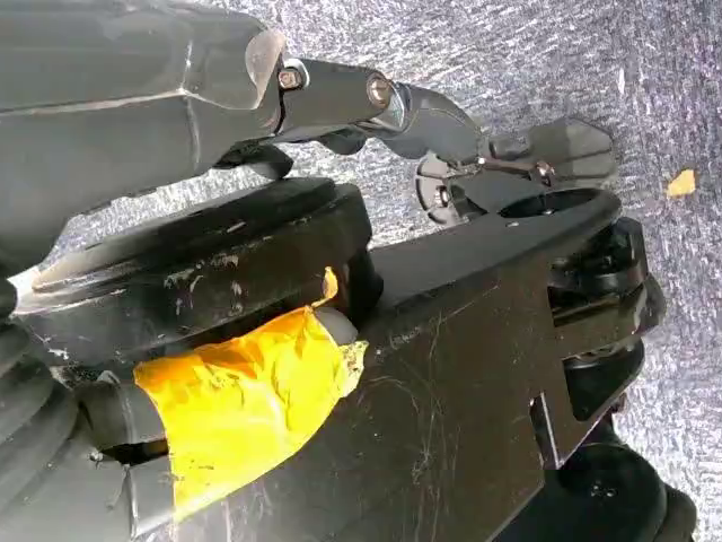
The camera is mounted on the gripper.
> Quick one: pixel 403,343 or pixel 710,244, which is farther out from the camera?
pixel 710,244
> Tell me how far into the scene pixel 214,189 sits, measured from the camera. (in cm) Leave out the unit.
76.9
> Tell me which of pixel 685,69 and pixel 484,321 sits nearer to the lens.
pixel 484,321
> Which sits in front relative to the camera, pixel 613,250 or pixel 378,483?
pixel 378,483
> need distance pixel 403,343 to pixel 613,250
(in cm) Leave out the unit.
11.8
